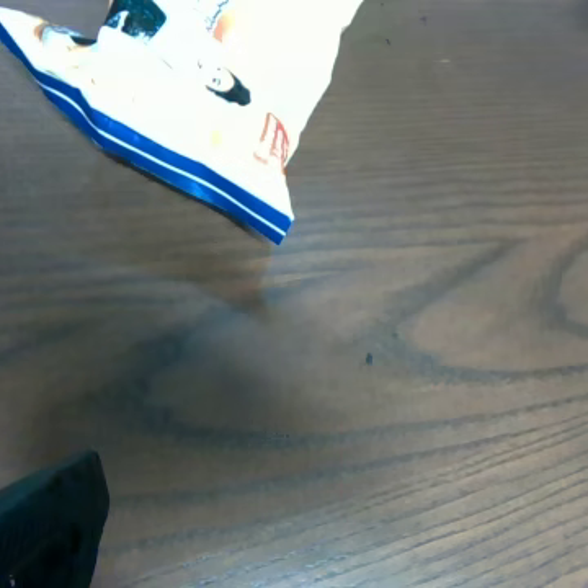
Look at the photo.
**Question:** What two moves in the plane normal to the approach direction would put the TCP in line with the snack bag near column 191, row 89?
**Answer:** Left by 6 cm / up by 6 cm.

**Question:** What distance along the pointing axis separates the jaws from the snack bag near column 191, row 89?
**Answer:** 13 cm.

